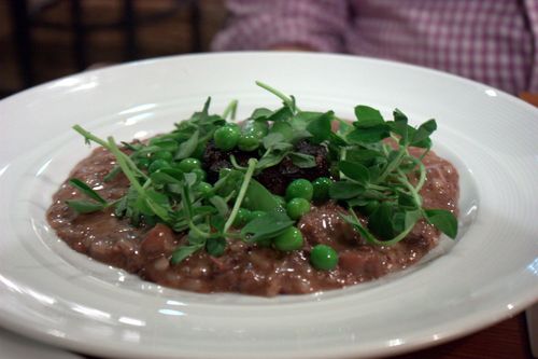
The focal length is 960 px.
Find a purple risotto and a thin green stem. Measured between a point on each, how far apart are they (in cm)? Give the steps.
Purple risotto: at (260, 199), depth ≈ 33.5 cm
Thin green stem: at (241, 193), depth ≈ 32.9 cm
Offset across the image ≈ 0.7 cm
Depth offset = 33.5 - 32.9 = 0.6 cm
Straight-line distance = sqrt(offset across the image^2 + depth offset^2) = sqrt(0.7^2 + 0.6^2) = 0.9 cm
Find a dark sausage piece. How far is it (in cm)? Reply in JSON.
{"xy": [273, 173], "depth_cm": 35.4}
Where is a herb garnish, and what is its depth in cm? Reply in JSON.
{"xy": [270, 140], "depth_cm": 35.2}
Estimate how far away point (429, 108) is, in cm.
42.9
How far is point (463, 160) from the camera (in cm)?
38.6
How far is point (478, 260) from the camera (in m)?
0.307
